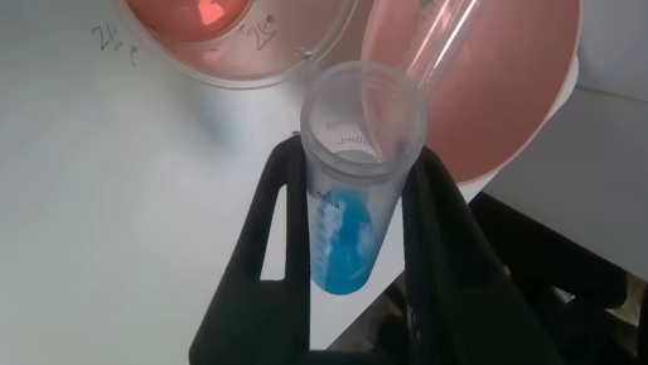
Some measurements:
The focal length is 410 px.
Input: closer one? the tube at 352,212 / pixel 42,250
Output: the tube at 352,212
